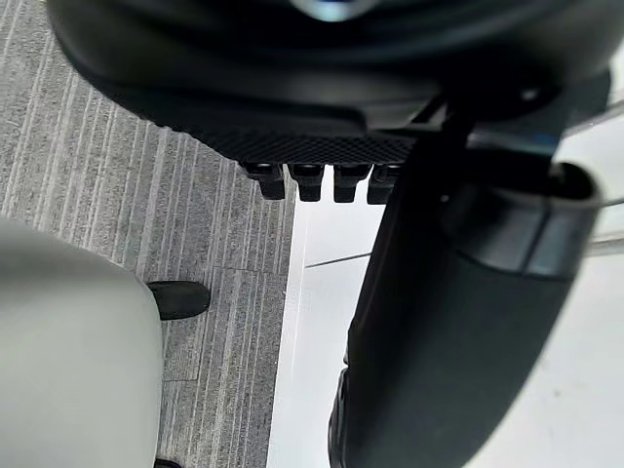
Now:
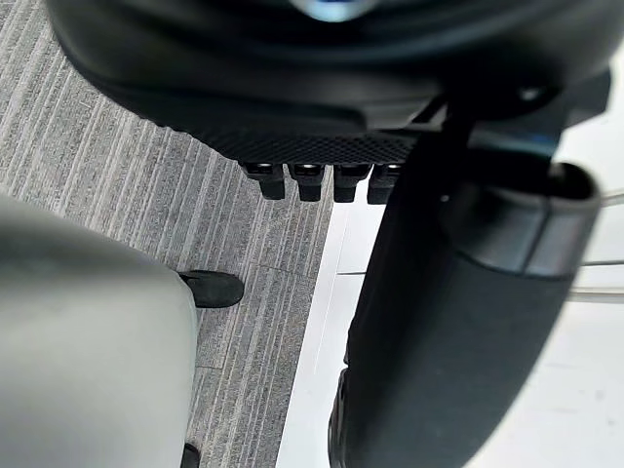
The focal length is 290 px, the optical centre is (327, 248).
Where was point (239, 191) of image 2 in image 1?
[192, 194]
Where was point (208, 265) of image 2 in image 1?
[168, 275]
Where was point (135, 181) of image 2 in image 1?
[76, 197]
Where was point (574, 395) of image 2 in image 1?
hidden
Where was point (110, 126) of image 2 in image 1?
[43, 142]
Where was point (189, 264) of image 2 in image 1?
[147, 276]
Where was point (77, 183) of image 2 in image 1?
[15, 206]
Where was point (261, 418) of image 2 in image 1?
[245, 424]
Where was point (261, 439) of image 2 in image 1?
[248, 445]
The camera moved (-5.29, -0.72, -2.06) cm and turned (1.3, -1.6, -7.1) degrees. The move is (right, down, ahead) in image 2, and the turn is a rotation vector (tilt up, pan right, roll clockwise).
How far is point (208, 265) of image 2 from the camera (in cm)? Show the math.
In image 1: (168, 275)
Lens distortion: small
Without the rotation = (168, 275) rotated by (-1.3, 1.6, 7.1) degrees = (176, 262)
Parallax in x = 176 − 208 = -32 px
Pixels from centre = 176 − 327 = -151 px
Depth = (focal length × move right − pixels from centre × move ahead) ÷ parallax = (290 × (-5.29) − (-151) × (-2.06)) ÷ (-32) = (-1534.1 − 311.06) ÷ (-32) = -1845.16 ÷ (-32) = 57.7 cm
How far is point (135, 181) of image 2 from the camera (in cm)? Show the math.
In image 1: (76, 197)
Lens distortion: small
Without the rotation = (76, 197) rotated by (-1.3, 1.6, 7.1) degrees = (98, 176)
Parallax in x = 98 − 135 = -37 px
Pixels from centre = 98 − 327 = -229 px
Depth = (focal length × move right − pixels from centre × move ahead) ÷ parallax = (290 × (-5.29) − (-229) × (-2.06)) ÷ (-37) = (-1534.1 − 471.74) ÷ (-37) = -2005.84 ÷ (-37) = 54.2 cm
